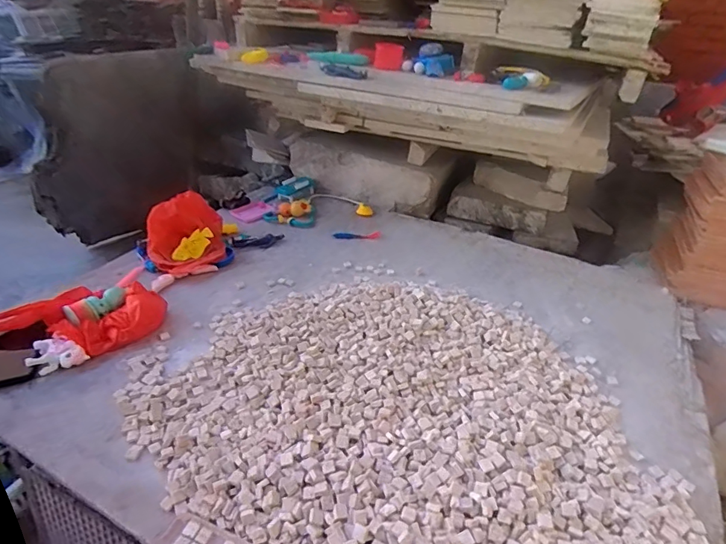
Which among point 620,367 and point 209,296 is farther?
point 209,296

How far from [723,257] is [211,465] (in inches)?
43.54

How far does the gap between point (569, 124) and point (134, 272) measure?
3.129ft

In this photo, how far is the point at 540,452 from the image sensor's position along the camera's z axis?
61.8 centimetres

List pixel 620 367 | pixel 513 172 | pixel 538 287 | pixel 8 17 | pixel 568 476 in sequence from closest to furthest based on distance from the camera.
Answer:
pixel 568 476 → pixel 620 367 → pixel 538 287 → pixel 513 172 → pixel 8 17

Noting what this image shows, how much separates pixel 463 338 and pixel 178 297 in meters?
0.566

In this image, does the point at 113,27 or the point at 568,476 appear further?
the point at 113,27

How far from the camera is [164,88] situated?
1304mm

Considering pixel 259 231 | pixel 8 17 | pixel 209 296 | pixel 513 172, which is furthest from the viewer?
pixel 8 17

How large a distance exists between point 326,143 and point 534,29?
60.5cm

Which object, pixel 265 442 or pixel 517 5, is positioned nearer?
pixel 265 442

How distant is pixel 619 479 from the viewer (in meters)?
0.604

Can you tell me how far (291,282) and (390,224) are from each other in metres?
0.412

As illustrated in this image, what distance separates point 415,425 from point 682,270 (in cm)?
81.5

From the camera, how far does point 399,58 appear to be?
103.1 cm

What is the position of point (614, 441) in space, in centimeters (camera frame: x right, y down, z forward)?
(36.3, 24.5, 66.4)

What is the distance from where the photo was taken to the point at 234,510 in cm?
54.6

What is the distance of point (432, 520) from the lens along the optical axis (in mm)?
520

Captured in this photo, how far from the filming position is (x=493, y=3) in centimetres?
97.1

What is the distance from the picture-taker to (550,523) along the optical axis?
0.523 metres

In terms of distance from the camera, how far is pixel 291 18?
3.655 feet

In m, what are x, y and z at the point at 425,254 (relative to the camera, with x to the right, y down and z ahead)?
(0.153, -0.044, 1.127)

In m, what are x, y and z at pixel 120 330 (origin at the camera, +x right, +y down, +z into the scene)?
(-0.414, 0.100, 0.787)
